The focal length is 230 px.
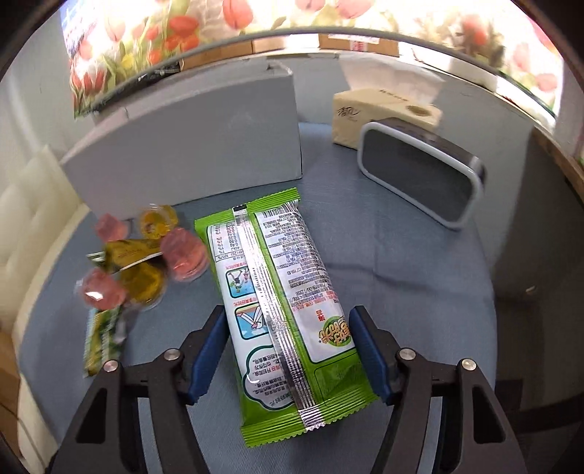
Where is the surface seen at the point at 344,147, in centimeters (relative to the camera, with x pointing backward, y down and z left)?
(-28.1, -14.4, -7.7)

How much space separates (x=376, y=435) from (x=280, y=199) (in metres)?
0.171

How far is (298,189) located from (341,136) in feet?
0.378

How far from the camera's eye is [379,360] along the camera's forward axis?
7.1 cm

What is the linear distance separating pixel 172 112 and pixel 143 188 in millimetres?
99

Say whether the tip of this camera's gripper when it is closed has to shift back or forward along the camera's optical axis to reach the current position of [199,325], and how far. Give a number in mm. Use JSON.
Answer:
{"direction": "forward", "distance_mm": 23}

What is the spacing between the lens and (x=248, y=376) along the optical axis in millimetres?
90

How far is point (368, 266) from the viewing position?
0.169 meters

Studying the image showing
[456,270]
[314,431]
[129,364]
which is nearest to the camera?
[314,431]

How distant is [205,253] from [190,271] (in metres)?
0.020

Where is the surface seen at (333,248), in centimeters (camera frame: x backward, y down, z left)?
(-18.2, -0.3, -3.7)

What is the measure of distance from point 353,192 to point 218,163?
14.3 cm

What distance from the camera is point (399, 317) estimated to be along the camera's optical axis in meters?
0.141

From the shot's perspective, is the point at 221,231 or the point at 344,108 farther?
the point at 344,108

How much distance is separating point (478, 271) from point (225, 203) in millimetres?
264

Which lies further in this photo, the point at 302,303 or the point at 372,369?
the point at 302,303

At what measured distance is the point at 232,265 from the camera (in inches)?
4.73

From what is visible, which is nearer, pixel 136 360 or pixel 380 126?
pixel 136 360

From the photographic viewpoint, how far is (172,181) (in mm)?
214

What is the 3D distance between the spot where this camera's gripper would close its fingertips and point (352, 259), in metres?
0.073

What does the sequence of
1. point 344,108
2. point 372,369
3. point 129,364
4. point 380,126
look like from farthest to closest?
point 344,108
point 380,126
point 129,364
point 372,369

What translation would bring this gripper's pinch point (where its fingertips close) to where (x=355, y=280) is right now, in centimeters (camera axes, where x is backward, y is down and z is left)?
(-3.3, -1.5, -4.9)

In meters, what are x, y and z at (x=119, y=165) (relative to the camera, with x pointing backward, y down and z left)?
(-0.179, -0.094, 0.183)

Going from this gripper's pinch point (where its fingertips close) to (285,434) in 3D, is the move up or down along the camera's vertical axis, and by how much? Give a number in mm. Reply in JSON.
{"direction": "down", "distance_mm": 48}

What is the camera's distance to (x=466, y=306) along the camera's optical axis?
0.135 meters

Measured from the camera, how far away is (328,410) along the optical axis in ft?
0.277

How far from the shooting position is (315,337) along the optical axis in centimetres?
9.8
